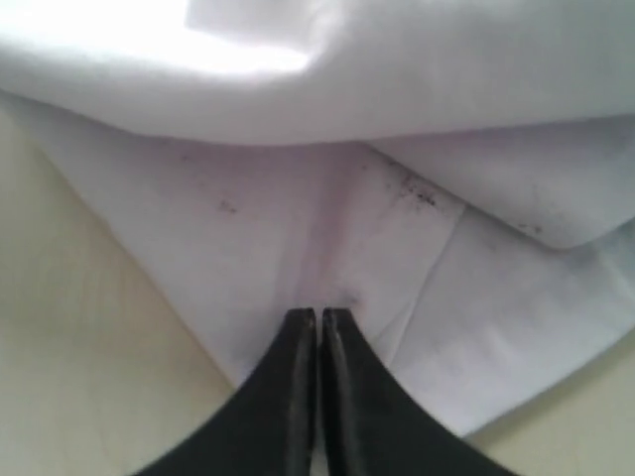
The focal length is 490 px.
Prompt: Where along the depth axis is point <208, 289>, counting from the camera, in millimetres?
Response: 122mm

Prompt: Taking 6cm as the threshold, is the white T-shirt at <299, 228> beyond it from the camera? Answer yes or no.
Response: yes

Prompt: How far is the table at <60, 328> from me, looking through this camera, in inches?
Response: 4.9in

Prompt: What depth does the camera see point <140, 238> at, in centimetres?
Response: 12.6cm

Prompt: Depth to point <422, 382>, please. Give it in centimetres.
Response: 11.5cm

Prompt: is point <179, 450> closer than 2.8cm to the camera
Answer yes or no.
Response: no

